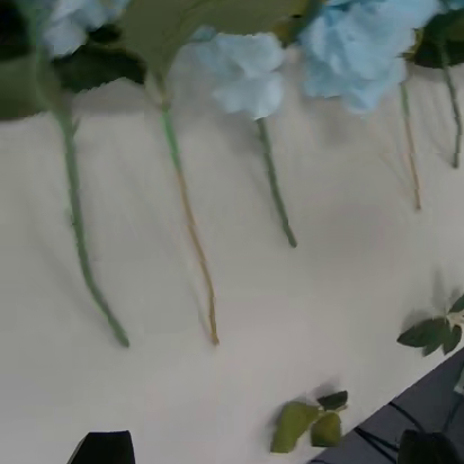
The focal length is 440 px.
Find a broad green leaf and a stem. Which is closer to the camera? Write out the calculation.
Broad green leaf: at (295, 419), depth ≈ 43.2 cm
Stem: at (267, 151), depth ≈ 36.4 cm
Depths: 36.4 < 43.2
Closer to the camera: stem
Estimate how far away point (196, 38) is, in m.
0.285
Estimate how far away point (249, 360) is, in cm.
40.0
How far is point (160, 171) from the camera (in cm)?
32.4
